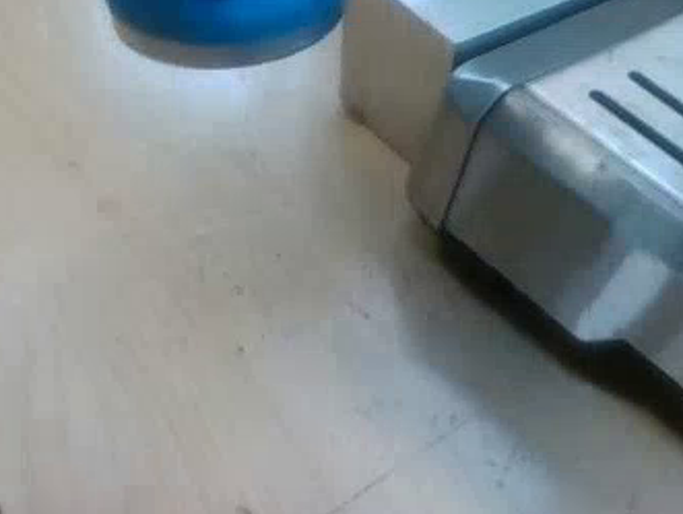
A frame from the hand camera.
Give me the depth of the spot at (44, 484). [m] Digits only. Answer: 0.305
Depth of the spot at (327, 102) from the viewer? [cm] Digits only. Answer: 42.5
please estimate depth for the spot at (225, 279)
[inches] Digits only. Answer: 14.2
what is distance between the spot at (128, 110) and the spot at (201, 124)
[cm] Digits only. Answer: 2.4
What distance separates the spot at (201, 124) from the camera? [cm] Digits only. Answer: 41.2
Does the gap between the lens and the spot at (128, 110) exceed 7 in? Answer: yes
